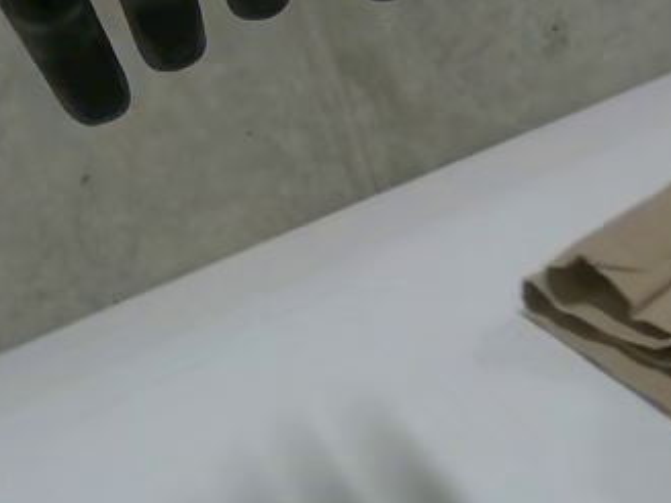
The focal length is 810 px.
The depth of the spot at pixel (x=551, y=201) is 50.4 centimeters.
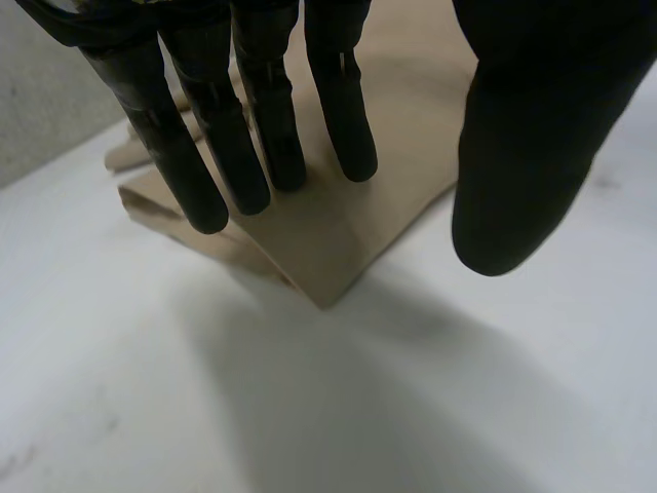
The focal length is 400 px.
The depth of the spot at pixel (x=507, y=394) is 12.8 centimeters.
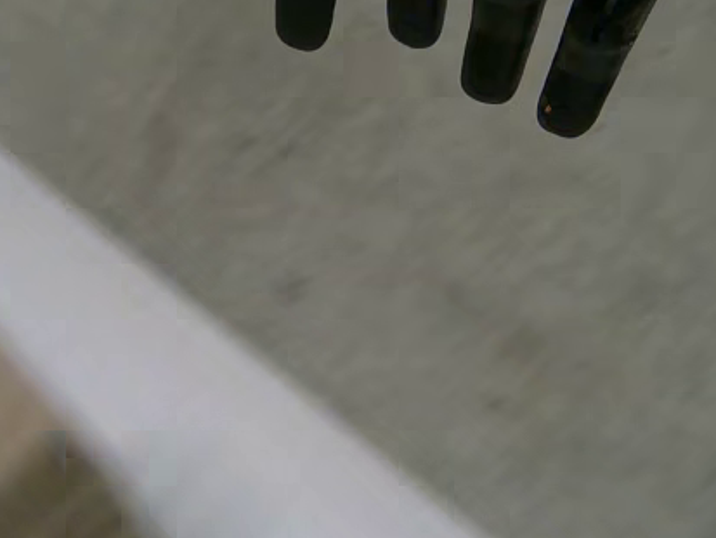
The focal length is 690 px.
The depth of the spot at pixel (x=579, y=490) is 60.4 centimeters.
